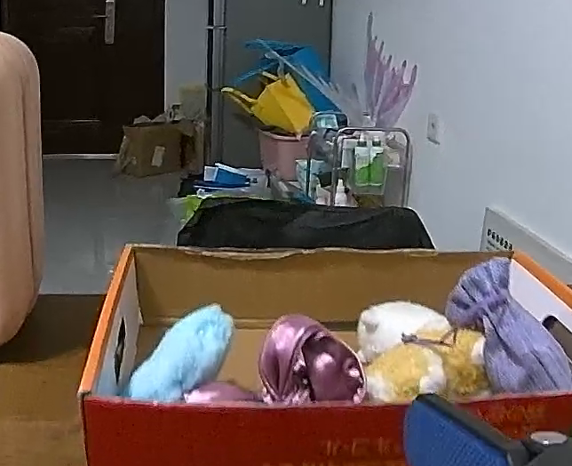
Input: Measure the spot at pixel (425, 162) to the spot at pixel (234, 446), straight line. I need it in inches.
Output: 69.1 inches.
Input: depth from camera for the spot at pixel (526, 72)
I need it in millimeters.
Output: 1394 millimeters.
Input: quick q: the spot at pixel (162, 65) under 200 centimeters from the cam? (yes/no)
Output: No.
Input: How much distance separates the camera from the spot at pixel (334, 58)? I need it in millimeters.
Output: 2941 millimeters.
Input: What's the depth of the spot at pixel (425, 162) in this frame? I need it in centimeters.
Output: 197.7 centimeters.
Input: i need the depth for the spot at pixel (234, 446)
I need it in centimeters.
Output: 30.8 centimeters.
